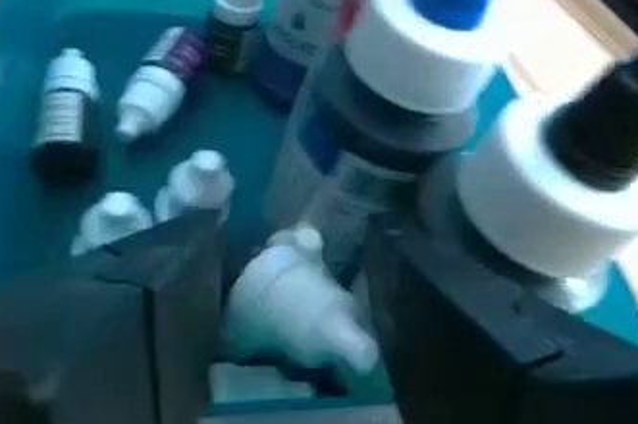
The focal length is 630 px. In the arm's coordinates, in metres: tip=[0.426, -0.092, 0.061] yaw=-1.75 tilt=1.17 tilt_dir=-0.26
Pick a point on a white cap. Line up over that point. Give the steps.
White cap: pixel (425, 62)
Where the gripper would land: (270, 312)
Offset right in the image ≈ 0.017 m
Offset up in the image ≈ 0.021 m
Image right, in the arm's axes = (cos(yaw), sin(yaw)) = (cos(-1.75), sin(-1.75)) = (-0.178, -0.984)
Image up, in the arm's axes = (-sin(yaw), cos(yaw)) = (0.984, -0.178)
Move = offset right × image right + offset up × image up = 0.017 × (-0.178, -0.984) + 0.021 × (0.984, -0.178) = (0.018, -0.020) m
Goal = tip + move = (0.426, -0.092) + (0.018, -0.020) = (0.444, -0.112) m
Distance to move = √(0.018² + (-0.020)²) = 0.027 m
Lined up before moving (within 0.02 m)? 0.027 ≥ 0.02, so no
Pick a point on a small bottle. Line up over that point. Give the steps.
Small bottle: pixel (64, 157)
Where the gripper would land: (270, 312)
Offset right in the image ≈ -0.052 m
Offset up in the image ≈ 0.059 m
Image right, in the arm's axes = (cos(yaw), sin(yaw)) = (cos(-1.75), sin(-1.75)) = (-0.178, -0.984)
Image up, in the arm's axes = (-sin(yaw), cos(yaw)) = (0.984, -0.178)
Move = offset right × image right + offset up × image up = -0.052 × (-0.178, -0.984) + 0.059 × (0.984, -0.178) = (0.067, 0.041) m
Goal = tip + move = (0.426, -0.092) + (0.067, 0.041) = (0.493, -0.051) m
Distance to move = √(0.067² + 0.041²) = 0.079 m
Lined up before moving (within 0.02 m)? 0.079 ≥ 0.02, so no
